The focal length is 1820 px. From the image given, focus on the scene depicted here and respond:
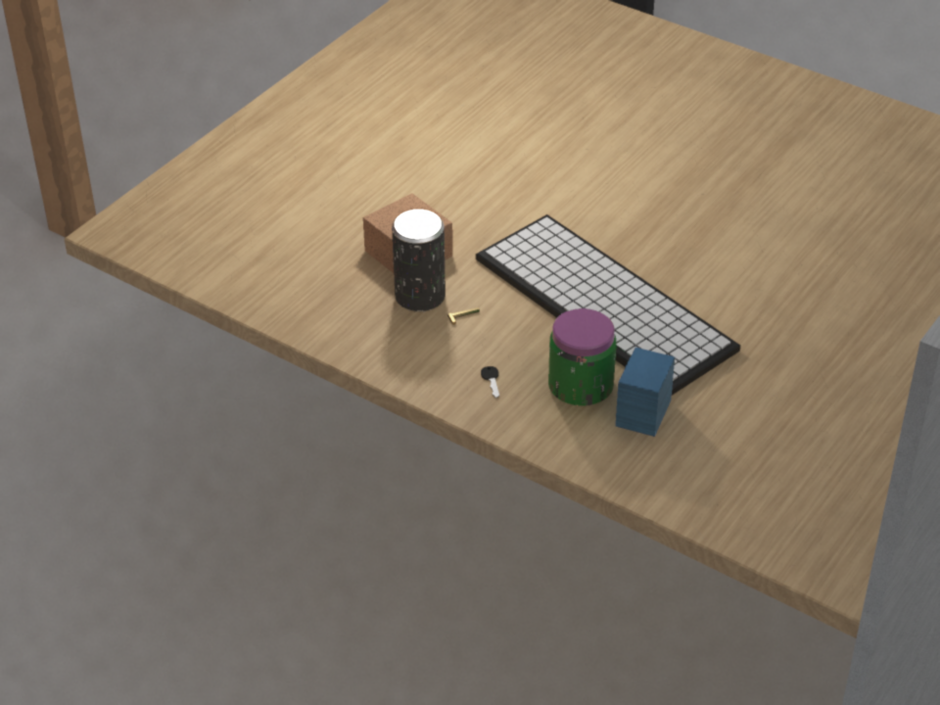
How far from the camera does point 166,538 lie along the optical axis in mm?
3143

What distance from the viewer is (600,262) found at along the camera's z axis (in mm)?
2397

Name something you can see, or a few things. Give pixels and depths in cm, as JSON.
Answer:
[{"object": "keyboard", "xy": [610, 290], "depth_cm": 235.5}, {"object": "key", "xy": [492, 378], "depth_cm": 225.3}]

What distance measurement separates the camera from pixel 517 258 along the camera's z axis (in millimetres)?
2406

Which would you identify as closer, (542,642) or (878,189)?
(878,189)

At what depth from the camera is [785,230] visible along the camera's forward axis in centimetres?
247.3

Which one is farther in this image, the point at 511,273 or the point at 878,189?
the point at 878,189

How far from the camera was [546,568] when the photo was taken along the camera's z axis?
3.086 meters

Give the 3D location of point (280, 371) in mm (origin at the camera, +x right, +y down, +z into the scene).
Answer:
(-360, 36, 3456)

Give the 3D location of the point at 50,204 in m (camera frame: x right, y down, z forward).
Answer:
(-0.858, -0.304, 3.717)

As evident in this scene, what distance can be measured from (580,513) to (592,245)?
862 mm

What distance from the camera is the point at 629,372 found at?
2154 mm

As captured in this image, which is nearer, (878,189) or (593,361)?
(593,361)

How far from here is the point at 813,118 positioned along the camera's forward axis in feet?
8.752

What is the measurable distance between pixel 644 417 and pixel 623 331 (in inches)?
6.64

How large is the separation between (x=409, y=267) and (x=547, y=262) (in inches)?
8.06

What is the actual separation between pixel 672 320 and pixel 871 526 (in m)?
0.394

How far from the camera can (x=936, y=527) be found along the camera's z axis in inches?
78.85
